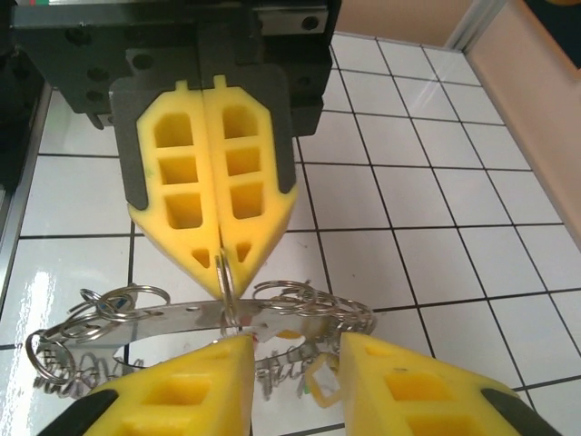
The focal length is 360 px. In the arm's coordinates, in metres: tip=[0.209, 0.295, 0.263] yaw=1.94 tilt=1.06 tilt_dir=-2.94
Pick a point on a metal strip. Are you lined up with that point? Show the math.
Metal strip: at (14, 200)
Spot straight below the gripper: (212, 423)
Offset right in the picture: about -0.212 m
Offset up in the picture: about 0.188 m
Picture right, in the arm's axes = (cos(yaw), sin(yaw)) = (cos(1.94), sin(1.94)) = (-0.361, 0.933)
Picture up, in the arm's axes = (-sin(yaw), cos(yaw)) = (-0.933, -0.361)
Move = offset right * picture right + offset up * picture up = -0.212 * (-0.361, 0.933) + 0.188 * (-0.933, -0.361) = (-0.099, -0.266) m
New position = tip + move = (0.209, 0.295) + (-0.099, -0.266) = (0.110, 0.029) m
Distance to move = sqrt((-0.099)^2 + (-0.266)^2) = 0.284 m
Lined up (within 0.02 m)? 0.284 >= 0.02, so no
